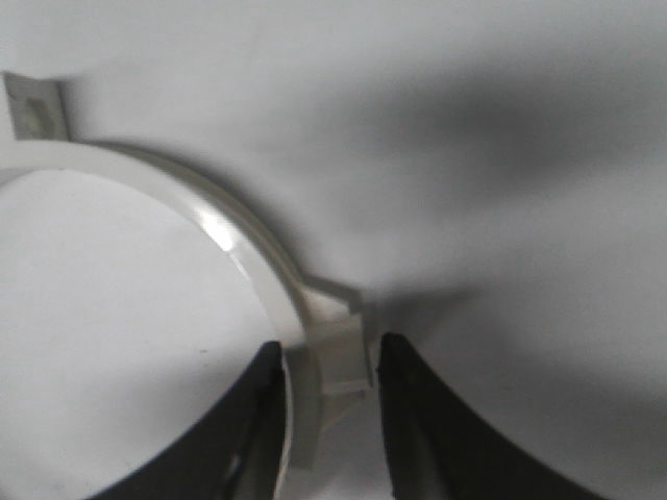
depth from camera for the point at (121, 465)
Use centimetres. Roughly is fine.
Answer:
Looks like 14 centimetres.
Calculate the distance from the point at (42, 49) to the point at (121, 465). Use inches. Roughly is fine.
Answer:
Around 4 inches, point to point.
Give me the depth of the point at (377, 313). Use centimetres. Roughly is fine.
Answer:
It's about 13 centimetres away.
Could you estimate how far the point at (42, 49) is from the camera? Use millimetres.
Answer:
I'd estimate 131 millimetres.
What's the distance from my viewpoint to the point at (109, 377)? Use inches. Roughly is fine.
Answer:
I'd estimate 6 inches.
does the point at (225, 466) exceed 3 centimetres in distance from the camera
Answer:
yes
